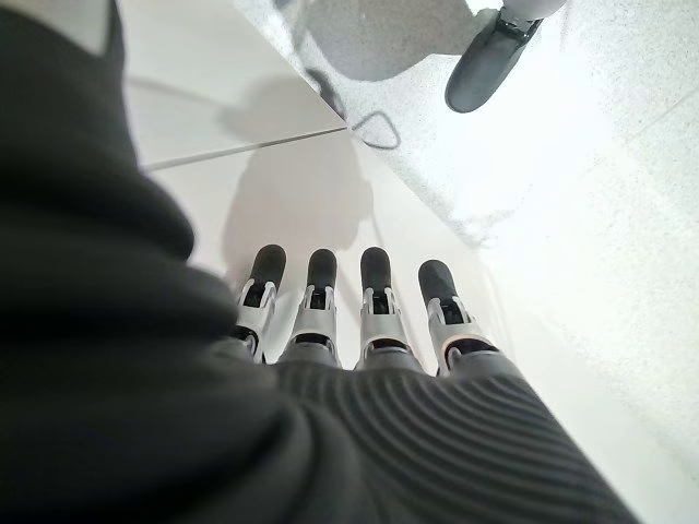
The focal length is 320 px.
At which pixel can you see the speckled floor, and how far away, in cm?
[612,218], 44.7 cm

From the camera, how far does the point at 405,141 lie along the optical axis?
0.48 m

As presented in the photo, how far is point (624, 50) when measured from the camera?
1.257 ft

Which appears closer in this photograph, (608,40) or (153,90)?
(153,90)

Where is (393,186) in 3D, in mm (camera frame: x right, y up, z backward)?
(86, 95, -391)

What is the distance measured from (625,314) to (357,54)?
1.806 feet

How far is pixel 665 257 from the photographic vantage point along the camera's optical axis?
0.44 meters

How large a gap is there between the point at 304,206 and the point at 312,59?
1.248ft

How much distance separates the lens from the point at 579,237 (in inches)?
18.30

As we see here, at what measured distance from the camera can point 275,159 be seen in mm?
223

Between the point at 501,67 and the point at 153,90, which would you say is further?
the point at 501,67

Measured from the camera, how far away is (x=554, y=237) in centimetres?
47.4

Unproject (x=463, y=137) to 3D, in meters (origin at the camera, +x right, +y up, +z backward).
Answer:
(0.201, 0.183, -0.463)

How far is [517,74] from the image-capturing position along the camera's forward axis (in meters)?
0.42

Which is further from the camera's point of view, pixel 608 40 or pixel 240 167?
pixel 608 40

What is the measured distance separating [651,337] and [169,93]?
68.3 cm

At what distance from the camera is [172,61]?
0.20 metres

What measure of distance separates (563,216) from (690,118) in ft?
0.59
